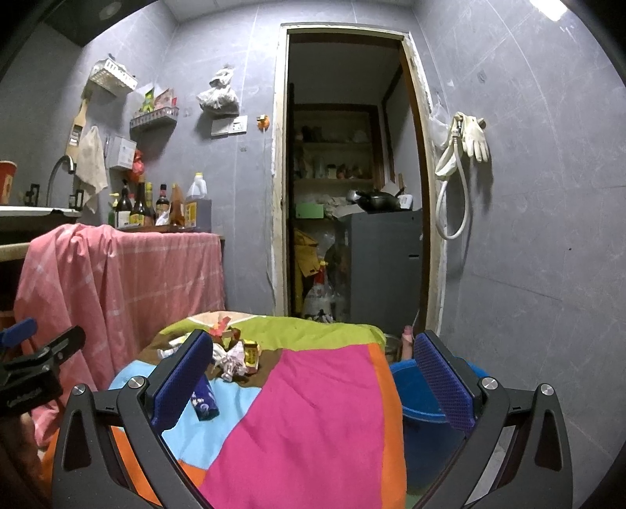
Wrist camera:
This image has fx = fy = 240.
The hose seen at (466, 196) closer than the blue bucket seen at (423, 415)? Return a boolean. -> False
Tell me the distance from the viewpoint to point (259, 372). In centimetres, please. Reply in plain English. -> As far as I can tell, point (259, 372) is 35.9cm from the camera.
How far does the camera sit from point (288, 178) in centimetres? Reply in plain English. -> Point (288, 178) is at a depth of 110.3cm.
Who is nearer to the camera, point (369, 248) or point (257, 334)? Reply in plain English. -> Of point (369, 248) and point (257, 334), the shallower in depth is point (257, 334).
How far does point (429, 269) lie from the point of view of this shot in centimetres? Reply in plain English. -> The distance from the camera to point (429, 269) is 103.1cm.
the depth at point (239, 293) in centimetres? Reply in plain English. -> Measured from the camera, point (239, 293) is 98.8cm away.
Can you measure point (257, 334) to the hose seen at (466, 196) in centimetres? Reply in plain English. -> The 3D distance between point (257, 334) and the hose seen at (466, 196) comes to 91.2cm.
